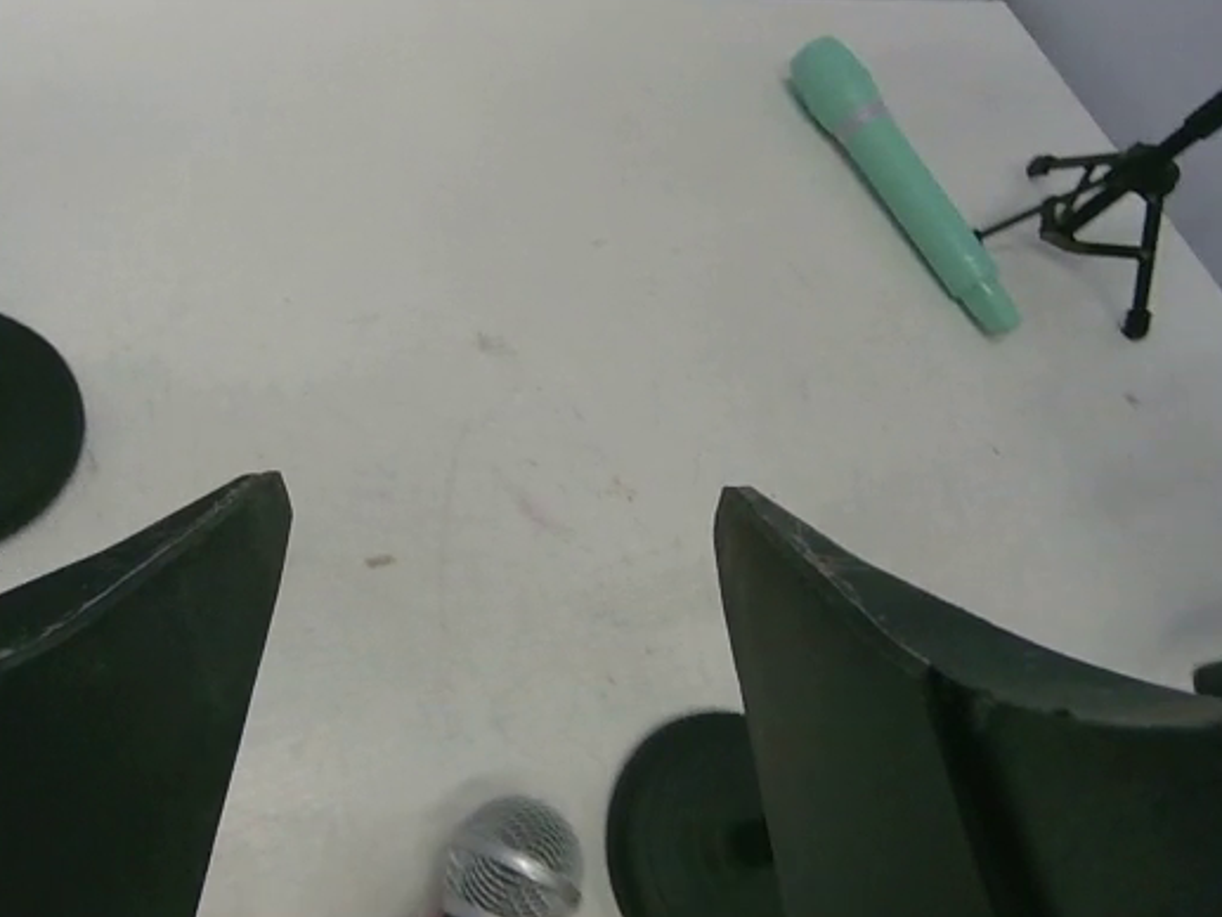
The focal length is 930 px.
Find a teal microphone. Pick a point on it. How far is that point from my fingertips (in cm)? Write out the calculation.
Where the fingertips would meet: pixel (495, 500), depth: about 14.9 cm
Teal microphone: pixel (833, 86), depth: about 62.8 cm
Ahead = object depth - fingertip depth = 62.8 - 14.9 = 47.9 cm
Right of the fingertips: about 21.3 cm
Down from the fingertips: about -22.5 cm
Distance = sqrt(ahead^2 + right^2 + down^2) = sqrt(47.9^2 + 21.3^2 + (-22.5)^2) = 57.0 cm
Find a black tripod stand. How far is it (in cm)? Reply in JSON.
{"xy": [1142, 168], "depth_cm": 59.0}
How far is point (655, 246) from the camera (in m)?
0.546
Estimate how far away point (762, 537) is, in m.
0.123
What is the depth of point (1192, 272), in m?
0.722
